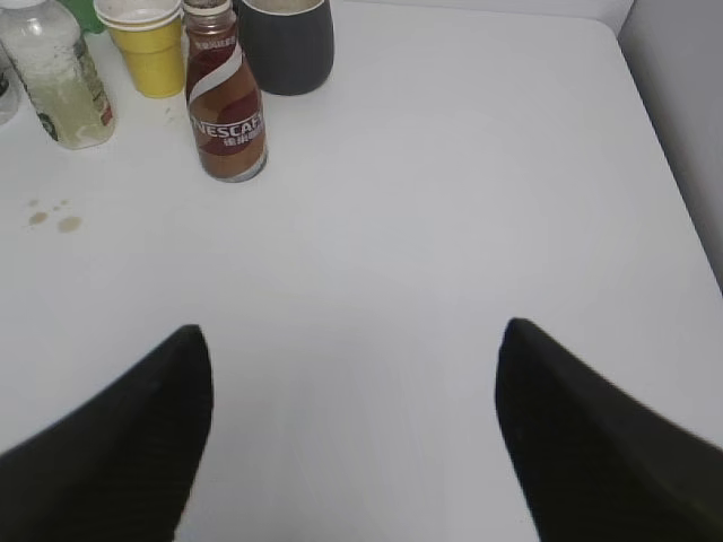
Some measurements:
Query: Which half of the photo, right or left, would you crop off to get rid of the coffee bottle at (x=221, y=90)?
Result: Left
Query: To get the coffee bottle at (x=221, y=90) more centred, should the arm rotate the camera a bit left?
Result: Yes
